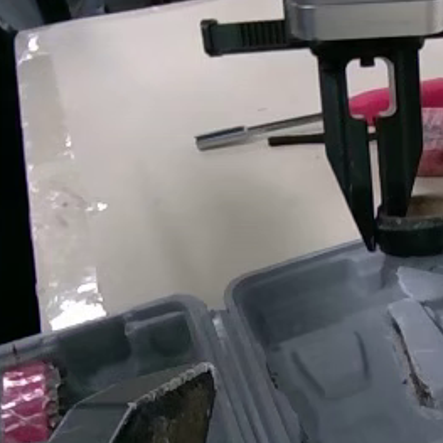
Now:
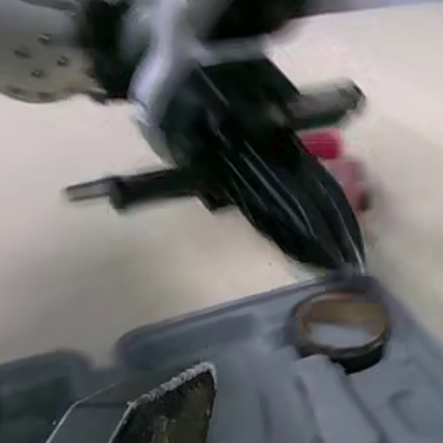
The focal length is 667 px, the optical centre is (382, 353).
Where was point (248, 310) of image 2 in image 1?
[344, 256]
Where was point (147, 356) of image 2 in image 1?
[253, 299]
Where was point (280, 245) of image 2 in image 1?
moved
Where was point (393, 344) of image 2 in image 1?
out of view
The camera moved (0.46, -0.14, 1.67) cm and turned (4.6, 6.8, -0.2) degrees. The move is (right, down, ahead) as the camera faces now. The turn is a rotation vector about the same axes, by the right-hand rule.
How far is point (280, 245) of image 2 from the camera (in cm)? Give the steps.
In image 1: it moved, so can't triangulate
Depth: about 27.6 cm
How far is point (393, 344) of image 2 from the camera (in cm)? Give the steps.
In image 1: out of view, so can't triangulate
Depth: about 27.2 cm
